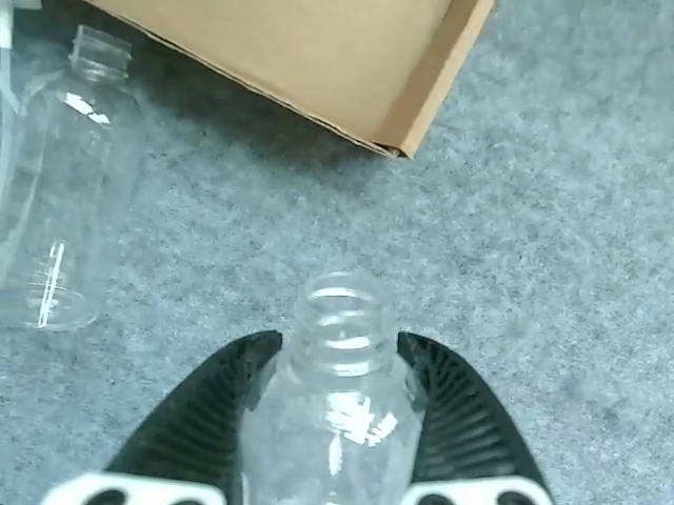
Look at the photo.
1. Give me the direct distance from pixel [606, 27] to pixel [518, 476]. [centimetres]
Roughly 20.4 cm in a straight line.
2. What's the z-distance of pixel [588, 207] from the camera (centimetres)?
It's roughly 22.2 cm from the lens.
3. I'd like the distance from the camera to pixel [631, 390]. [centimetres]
That's 24.5 cm.
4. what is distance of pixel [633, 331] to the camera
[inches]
Pixel [633, 331] sits about 9.4 in away.
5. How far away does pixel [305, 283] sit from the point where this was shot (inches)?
Looks like 8.6 in.
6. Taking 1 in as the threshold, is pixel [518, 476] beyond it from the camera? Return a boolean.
true
